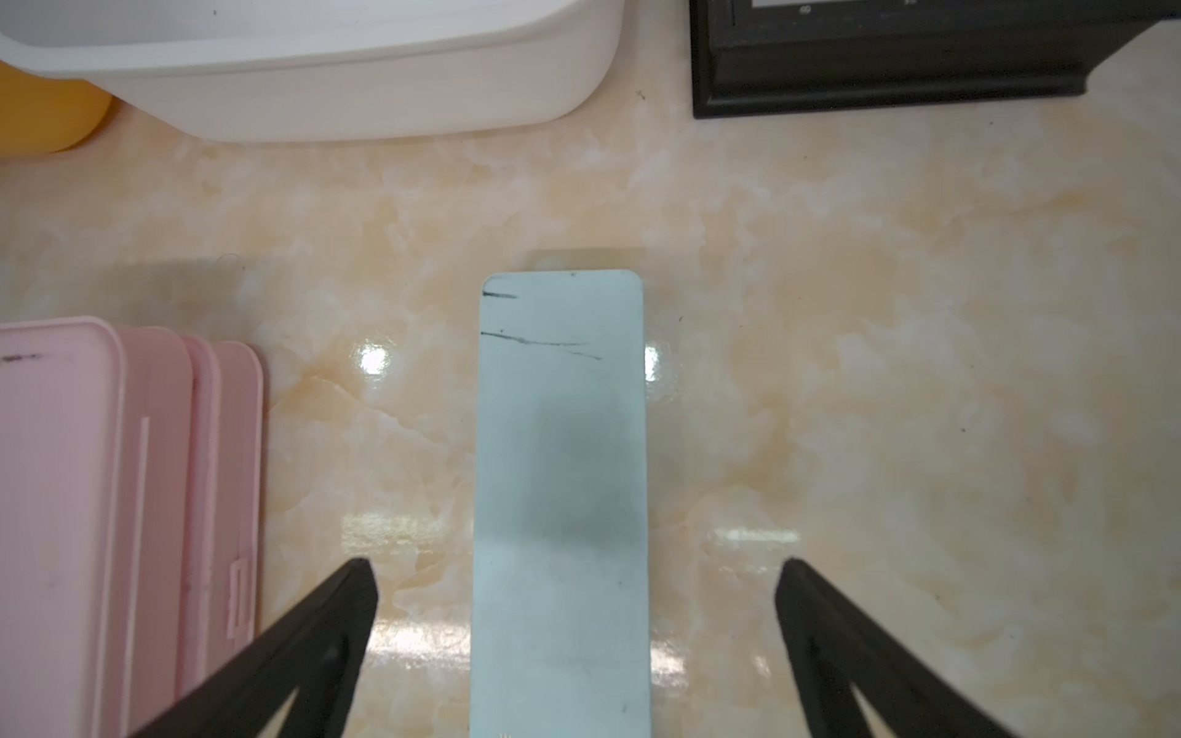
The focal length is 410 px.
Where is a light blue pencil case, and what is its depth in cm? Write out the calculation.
Pixel: (563, 448)
Edge pixels: (474, 503), (646, 503)
Span in the image = 646 − 474 = 172 px
Actual span ≈ 6.4 cm
Depth = focal length × actual span / span in the image = 410 × 6.4 / 172 = 15.3 cm
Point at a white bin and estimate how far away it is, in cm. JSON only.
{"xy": [320, 95], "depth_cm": 15.7}
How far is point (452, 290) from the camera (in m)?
0.192
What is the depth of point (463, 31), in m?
0.123
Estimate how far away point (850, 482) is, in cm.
16.6
